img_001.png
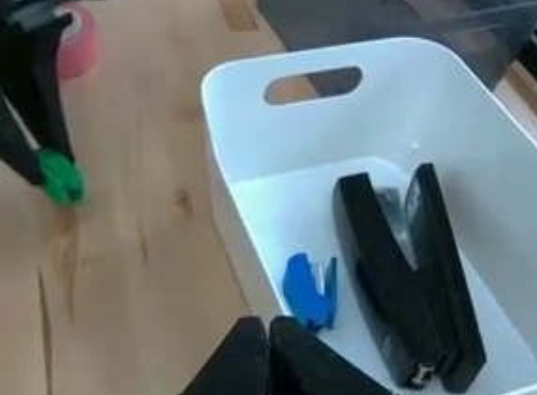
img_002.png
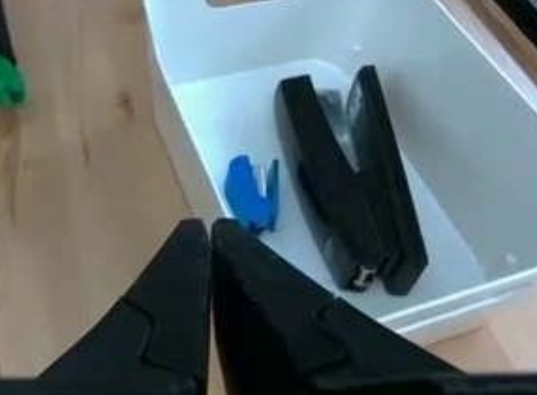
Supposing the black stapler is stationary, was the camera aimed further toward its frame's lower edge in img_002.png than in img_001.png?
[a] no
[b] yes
b
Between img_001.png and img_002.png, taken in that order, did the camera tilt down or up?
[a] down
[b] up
a
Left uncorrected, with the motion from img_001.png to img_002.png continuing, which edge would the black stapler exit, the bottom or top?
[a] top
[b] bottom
a
